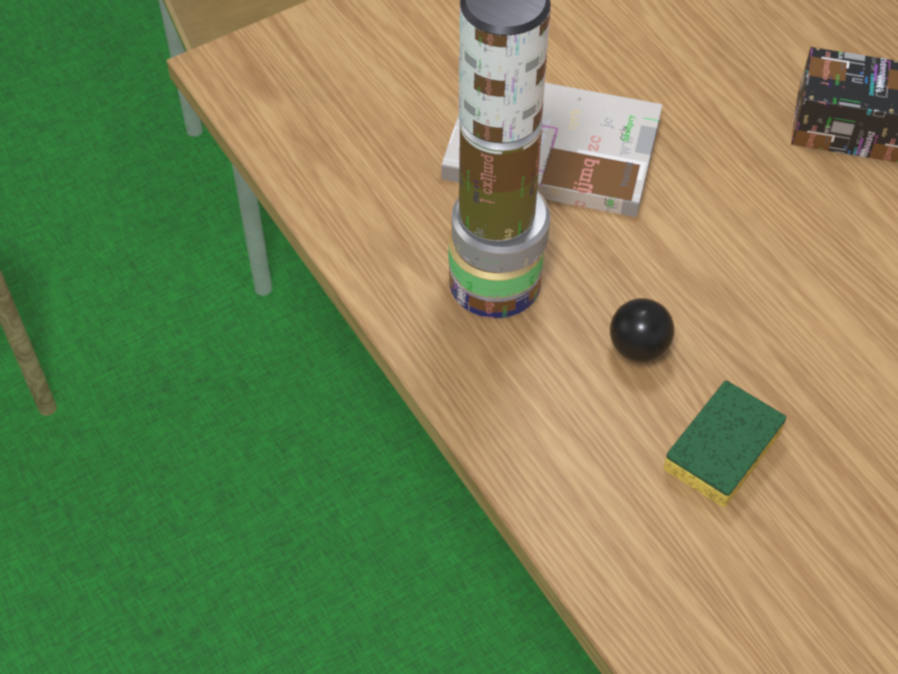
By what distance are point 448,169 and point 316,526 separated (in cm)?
89.0

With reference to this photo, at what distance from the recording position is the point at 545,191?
1.394m

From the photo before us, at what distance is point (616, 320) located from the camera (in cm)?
126.9

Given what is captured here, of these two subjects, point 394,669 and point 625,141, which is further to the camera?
point 394,669

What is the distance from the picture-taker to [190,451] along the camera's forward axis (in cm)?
222.5

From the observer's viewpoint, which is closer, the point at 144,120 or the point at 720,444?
the point at 720,444

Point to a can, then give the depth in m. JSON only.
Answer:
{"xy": [502, 67], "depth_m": 1.067}

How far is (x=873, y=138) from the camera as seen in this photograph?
4.626 feet

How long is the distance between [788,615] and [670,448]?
0.164 m

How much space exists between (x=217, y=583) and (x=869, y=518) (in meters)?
1.141

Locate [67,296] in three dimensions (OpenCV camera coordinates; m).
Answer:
(-0.625, -0.067, 2.392)

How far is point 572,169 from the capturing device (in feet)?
4.586

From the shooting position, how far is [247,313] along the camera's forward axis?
237.2 centimetres

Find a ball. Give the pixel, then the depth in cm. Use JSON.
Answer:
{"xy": [642, 330], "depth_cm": 125.3}

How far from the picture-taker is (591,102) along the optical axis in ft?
4.749

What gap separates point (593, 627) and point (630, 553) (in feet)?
0.239

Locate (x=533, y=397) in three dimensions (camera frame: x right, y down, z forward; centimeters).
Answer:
(7.4, 5.3, 127.5)

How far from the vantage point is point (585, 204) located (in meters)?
1.395

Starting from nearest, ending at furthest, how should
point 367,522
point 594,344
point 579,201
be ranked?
point 594,344
point 579,201
point 367,522
